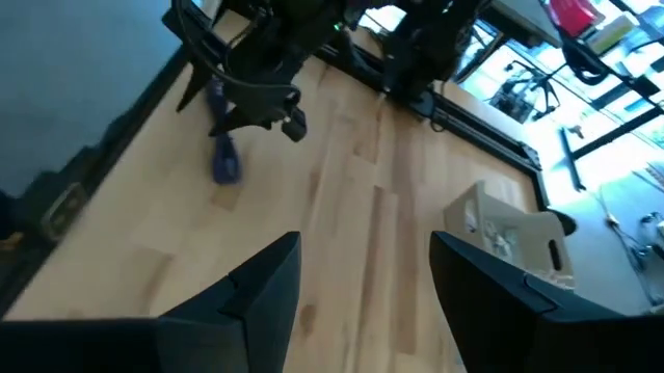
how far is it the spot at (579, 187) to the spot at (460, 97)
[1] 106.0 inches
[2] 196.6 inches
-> 1
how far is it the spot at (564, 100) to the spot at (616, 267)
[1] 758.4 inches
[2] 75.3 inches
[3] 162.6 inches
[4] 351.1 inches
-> 2
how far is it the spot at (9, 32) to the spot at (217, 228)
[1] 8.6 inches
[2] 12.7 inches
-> 2
